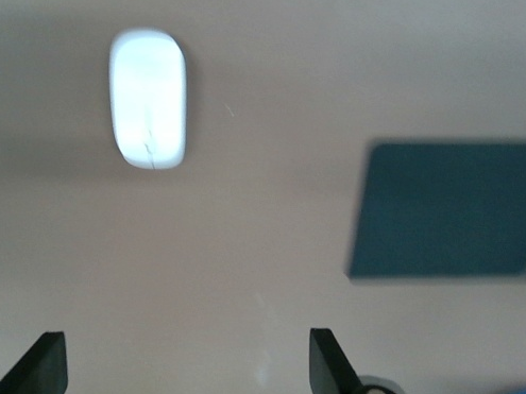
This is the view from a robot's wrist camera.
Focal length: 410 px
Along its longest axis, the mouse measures 12.3 cm.
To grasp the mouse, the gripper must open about 6.5 cm.
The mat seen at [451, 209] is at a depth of 41.4 cm.
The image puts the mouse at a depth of 34.7 cm.
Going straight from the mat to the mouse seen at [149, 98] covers 31.7 cm.
